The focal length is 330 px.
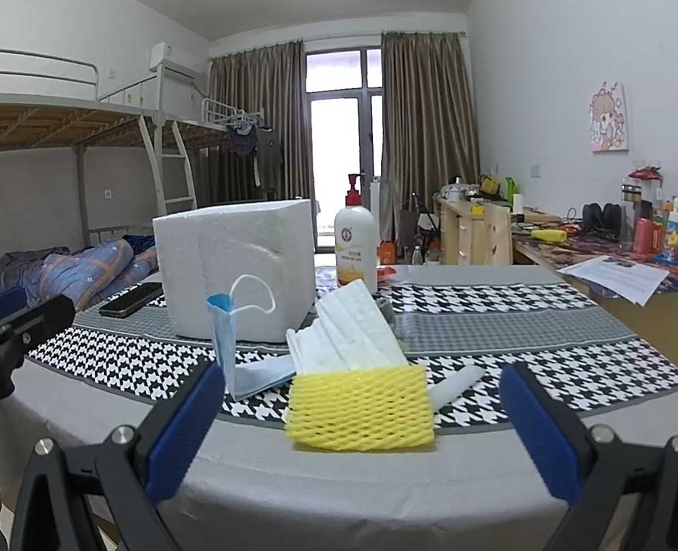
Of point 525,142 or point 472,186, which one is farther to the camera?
point 472,186

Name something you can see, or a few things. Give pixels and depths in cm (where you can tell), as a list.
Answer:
- blue face mask (229, 349): 27.3 cm
- pump bottle (356, 246): 51.4 cm
- cluttered desk (631, 273): 53.7 cm
- yellow foam net sleeve (361, 411)
- white foam box (237, 268): 36.8 cm

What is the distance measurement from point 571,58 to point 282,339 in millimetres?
1878

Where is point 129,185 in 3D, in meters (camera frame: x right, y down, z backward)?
(-2.077, -0.866, -2.695)

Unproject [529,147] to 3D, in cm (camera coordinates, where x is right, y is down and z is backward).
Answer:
(132.4, -89.8, -192.1)

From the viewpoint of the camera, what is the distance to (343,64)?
11.622 ft

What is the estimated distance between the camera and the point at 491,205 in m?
1.114

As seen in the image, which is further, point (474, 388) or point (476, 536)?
point (474, 388)

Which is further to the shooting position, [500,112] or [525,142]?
[500,112]

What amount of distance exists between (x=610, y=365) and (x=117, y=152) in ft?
11.512

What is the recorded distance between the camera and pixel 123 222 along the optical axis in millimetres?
2674

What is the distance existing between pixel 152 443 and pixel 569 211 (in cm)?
193.6

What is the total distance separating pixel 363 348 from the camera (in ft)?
0.996

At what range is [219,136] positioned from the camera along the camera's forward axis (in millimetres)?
2955

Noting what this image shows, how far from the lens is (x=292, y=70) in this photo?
349.4 centimetres

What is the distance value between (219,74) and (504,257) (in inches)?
169.27

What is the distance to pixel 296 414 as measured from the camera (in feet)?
0.792

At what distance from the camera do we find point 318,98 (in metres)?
3.714
